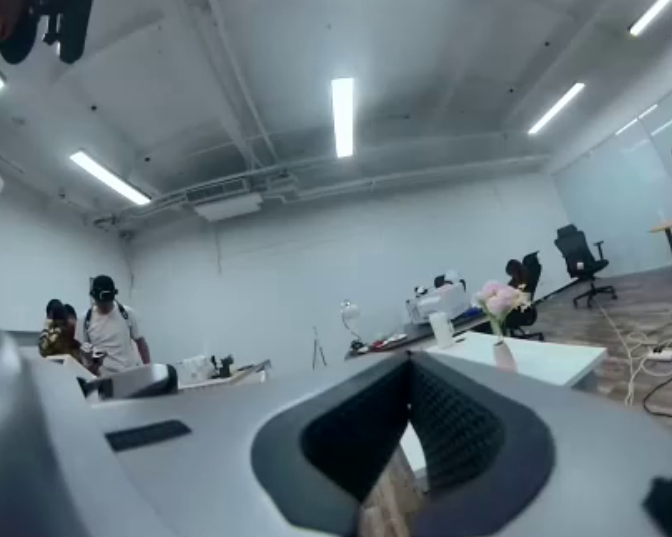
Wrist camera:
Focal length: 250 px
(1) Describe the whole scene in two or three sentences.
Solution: A wide-angle, tilted view shows a large room with pale walls, a wooden floor and long ceiling lights, with a grey and black gripper filling the foreground. People stand by a table on the left, while a white table with a vase of flowers and some black office chairs are on the right. Pipes and an air vent run along the upper part of the room.
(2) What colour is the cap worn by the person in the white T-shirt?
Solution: Black
(3) Give me the depth of point 554,72. No need to be exact.
Solution: 2.1 m
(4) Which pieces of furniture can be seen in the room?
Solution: Tables and black office chairs can be seen.
(5) Distance of the flowers located at 504,298 from the lens? No need to be exact.
Solution: 0.5 m
